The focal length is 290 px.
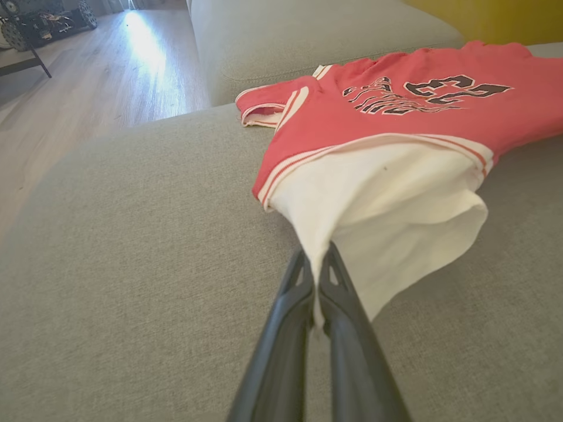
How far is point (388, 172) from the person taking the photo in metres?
0.125

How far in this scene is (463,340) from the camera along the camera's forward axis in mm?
143

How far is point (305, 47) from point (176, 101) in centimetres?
92.9

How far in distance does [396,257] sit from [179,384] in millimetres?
133

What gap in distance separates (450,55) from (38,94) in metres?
1.988

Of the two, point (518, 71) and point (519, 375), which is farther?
point (518, 71)

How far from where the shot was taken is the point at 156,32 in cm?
221.7

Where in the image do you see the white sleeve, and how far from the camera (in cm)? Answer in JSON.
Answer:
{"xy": [385, 217], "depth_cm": 12.1}

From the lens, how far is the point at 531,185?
199mm

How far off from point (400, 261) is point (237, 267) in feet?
0.364

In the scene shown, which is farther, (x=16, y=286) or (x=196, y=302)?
(x=16, y=286)

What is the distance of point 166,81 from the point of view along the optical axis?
1.515 metres

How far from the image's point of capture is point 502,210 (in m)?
0.188

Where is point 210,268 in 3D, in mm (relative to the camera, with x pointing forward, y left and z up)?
(201, 48, -39)

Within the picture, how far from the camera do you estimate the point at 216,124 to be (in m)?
0.346

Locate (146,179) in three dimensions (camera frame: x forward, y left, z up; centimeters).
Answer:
(28.9, 12.8, 3.0)

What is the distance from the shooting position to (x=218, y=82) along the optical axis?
0.582 meters

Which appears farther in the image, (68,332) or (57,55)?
(57,55)
